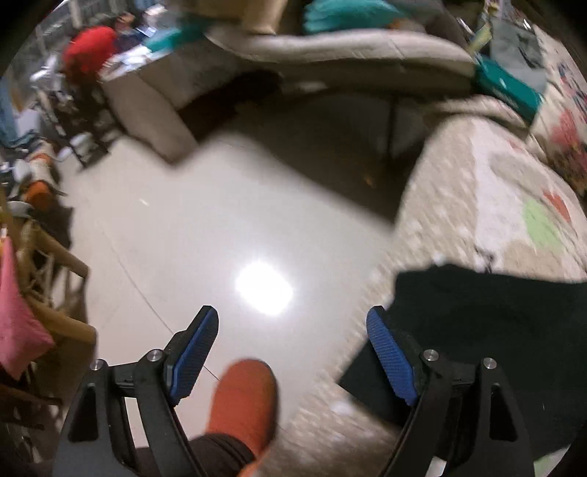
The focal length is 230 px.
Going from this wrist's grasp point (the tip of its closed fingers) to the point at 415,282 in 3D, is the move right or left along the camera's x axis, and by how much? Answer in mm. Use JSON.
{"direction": "right", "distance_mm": 90}

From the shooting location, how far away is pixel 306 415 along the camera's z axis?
0.475 feet

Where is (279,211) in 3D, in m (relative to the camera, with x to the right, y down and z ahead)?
(-0.038, -0.098, 0.622)

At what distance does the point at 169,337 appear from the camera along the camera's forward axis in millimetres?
466

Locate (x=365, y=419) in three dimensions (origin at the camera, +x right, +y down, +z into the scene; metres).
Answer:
(0.052, 0.122, 0.118)

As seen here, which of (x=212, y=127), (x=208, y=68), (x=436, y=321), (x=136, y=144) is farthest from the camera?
(x=136, y=144)

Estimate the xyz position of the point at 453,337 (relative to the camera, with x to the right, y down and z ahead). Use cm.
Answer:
(10.3, 5.8, 10.9)

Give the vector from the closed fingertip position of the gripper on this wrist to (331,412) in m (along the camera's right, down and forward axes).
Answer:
(0.030, 0.092, 0.005)

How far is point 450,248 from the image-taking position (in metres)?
0.169

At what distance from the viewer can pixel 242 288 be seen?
20.50 inches

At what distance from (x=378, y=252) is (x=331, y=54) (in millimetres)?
471

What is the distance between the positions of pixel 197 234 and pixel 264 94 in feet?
2.474

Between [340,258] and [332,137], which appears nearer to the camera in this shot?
[340,258]

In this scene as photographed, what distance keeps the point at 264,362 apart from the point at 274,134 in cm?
78.3

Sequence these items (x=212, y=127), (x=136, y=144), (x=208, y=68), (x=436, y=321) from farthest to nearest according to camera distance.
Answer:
(x=136, y=144) > (x=212, y=127) > (x=208, y=68) > (x=436, y=321)

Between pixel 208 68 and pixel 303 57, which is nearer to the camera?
pixel 303 57

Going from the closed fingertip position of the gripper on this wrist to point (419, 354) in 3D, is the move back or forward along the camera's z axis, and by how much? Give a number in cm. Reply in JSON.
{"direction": "back", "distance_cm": 5.9}

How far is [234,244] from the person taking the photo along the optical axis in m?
0.581

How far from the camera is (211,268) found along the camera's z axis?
552mm

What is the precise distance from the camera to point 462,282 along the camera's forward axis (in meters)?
0.125

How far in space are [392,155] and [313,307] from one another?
18.27 inches

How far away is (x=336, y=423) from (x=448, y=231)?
19.4cm

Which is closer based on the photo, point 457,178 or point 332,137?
point 457,178

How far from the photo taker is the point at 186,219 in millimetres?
635

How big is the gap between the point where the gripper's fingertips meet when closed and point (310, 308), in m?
0.377

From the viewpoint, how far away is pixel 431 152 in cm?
28.1

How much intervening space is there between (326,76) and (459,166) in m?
0.335
